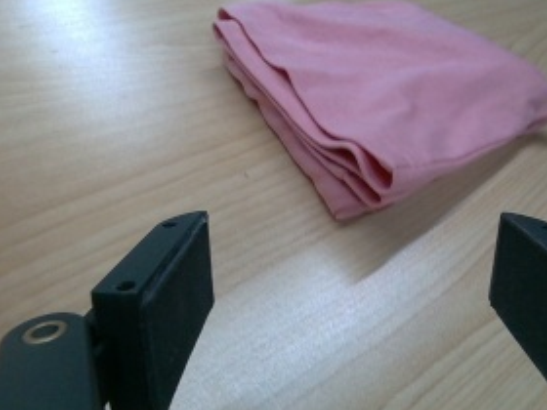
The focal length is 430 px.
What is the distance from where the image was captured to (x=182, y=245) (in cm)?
8.7

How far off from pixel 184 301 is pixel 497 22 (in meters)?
0.370

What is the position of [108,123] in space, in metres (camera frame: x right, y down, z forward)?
(-0.083, -0.041, 0.226)

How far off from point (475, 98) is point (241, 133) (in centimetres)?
12.6

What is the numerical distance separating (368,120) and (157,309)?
0.473ft

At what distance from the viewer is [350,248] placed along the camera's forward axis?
7.04 inches

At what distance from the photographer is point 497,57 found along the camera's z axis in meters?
0.229

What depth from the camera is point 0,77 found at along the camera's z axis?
0.248 m

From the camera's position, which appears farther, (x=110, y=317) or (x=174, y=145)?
(x=174, y=145)

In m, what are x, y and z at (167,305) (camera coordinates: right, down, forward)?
(-0.018, 0.018, 0.076)

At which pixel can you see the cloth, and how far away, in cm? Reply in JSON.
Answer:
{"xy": [385, 90], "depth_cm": 21.0}

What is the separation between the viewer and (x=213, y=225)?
185mm

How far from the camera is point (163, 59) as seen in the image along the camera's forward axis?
26.8 centimetres

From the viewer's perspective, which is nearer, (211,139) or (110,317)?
(110,317)

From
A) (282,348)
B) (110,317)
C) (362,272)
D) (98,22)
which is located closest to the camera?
(110,317)

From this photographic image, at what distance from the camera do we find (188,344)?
8.5cm

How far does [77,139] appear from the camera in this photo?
0.711ft
